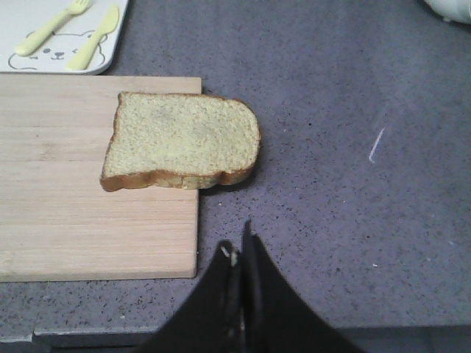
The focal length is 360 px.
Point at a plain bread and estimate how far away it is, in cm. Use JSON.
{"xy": [182, 140], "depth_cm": 34.1}
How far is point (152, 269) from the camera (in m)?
0.280
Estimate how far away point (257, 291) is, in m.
0.084
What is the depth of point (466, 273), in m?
0.306
